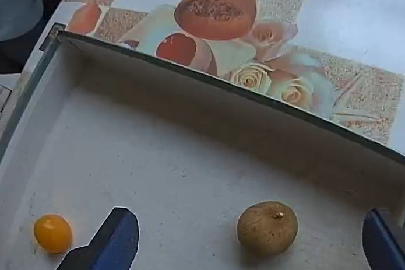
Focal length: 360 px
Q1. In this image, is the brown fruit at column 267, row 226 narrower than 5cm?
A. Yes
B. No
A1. A.

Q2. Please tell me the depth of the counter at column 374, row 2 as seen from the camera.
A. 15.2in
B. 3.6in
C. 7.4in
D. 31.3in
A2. C.

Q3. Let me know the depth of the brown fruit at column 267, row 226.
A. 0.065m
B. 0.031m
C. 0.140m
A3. C.

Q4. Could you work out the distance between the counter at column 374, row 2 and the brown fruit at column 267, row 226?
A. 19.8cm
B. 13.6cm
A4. B.

